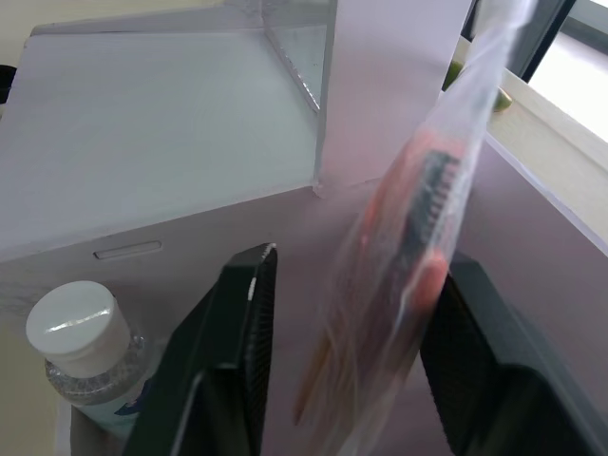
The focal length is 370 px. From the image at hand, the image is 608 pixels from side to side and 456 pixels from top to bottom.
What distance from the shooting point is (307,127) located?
6.54 inches

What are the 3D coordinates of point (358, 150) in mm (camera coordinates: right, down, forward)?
(18, -24, 120)

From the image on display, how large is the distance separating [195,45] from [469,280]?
0.678ft

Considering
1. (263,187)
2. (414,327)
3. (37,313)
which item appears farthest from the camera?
(263,187)

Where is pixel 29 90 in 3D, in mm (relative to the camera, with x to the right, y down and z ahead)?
(-123, -60, 165)

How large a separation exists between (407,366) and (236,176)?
0.09 meters

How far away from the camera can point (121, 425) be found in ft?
0.42

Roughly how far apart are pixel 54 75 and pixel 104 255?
116 mm

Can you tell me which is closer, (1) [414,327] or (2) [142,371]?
(1) [414,327]

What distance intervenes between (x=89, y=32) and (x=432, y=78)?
0.20 m

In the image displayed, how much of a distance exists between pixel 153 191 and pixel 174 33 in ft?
0.46

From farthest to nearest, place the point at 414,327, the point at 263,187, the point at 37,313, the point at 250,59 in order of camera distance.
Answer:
the point at 250,59 → the point at 263,187 → the point at 37,313 → the point at 414,327

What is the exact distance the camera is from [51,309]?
4.06 inches

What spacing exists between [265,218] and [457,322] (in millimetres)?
78

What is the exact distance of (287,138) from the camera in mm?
159

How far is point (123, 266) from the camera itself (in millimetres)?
120

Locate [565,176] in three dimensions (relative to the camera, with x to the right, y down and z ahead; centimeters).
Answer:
(26.0, -4.8, 36.5)

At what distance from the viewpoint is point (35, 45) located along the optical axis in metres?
0.19

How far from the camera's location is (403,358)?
7.3cm

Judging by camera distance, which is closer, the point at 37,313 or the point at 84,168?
the point at 37,313

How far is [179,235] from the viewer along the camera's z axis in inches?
4.71

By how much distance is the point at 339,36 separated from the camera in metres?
0.09

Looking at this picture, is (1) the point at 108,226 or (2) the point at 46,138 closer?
(1) the point at 108,226
